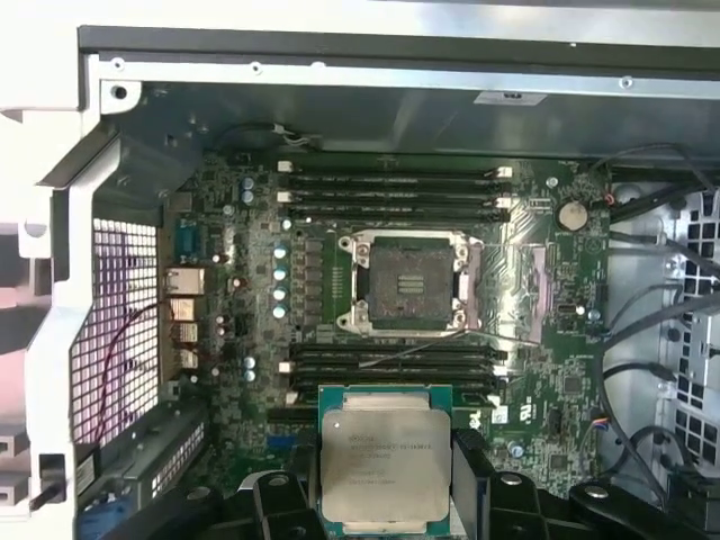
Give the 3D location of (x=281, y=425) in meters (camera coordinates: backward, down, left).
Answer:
(-0.324, 0.109, 0.056)

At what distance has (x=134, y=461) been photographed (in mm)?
227

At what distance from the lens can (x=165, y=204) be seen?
0.286 m

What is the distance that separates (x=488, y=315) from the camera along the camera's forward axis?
0.322 m

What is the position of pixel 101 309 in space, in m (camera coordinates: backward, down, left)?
(-0.215, 0.016, 0.124)

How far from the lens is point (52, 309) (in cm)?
17.7

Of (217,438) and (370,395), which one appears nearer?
(370,395)

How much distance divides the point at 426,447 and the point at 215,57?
0.157 metres

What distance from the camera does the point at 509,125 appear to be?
24.7cm

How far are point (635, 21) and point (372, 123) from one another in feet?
0.407

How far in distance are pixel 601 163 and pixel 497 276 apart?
10.3 centimetres

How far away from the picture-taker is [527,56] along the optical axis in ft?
0.538

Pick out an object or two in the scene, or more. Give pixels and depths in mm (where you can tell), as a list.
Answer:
- empty socket (412, 280): 317 mm
- motherboard (528, 338)
- cpu (386, 462): 148 mm

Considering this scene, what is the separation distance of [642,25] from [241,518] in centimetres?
21.0

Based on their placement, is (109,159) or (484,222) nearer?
(109,159)

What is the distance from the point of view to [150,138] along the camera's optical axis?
202 millimetres

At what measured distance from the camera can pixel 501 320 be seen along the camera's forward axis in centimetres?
32.3

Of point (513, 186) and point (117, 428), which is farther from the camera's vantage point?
point (513, 186)
